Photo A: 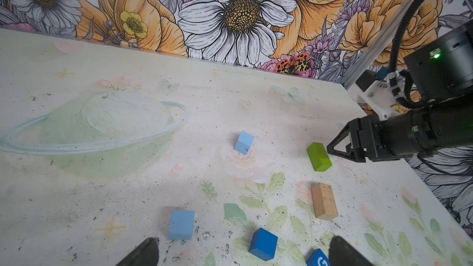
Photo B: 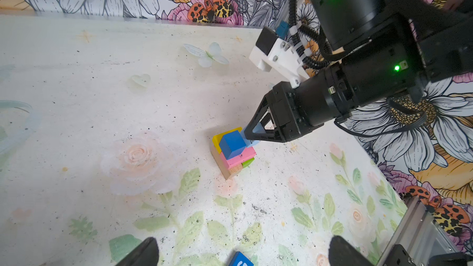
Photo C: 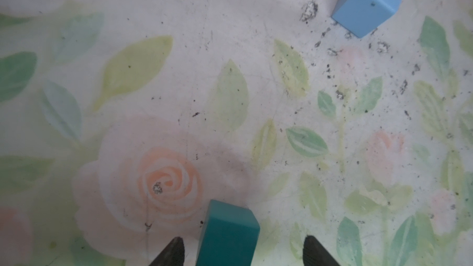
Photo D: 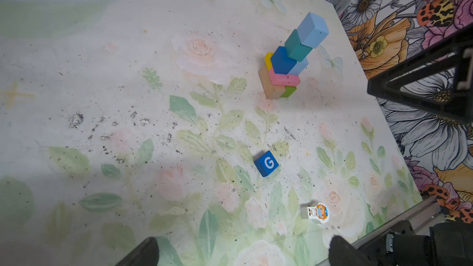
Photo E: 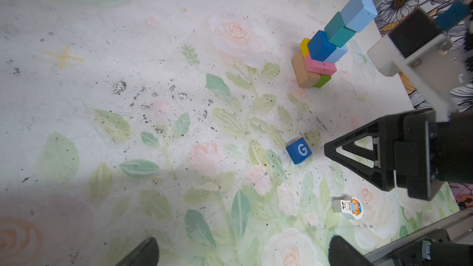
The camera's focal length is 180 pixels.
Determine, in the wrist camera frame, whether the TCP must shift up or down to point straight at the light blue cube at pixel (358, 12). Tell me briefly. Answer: Up, in the camera frame.
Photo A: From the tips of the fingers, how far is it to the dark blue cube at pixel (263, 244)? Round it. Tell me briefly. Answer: That's about 0.18 m.
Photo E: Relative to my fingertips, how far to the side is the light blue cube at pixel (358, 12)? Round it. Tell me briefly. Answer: Approximately 0.16 m right.
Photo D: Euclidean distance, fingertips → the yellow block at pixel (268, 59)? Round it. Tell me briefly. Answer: Distance is 0.32 m.
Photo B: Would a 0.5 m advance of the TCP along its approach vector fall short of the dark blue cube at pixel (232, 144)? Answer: no
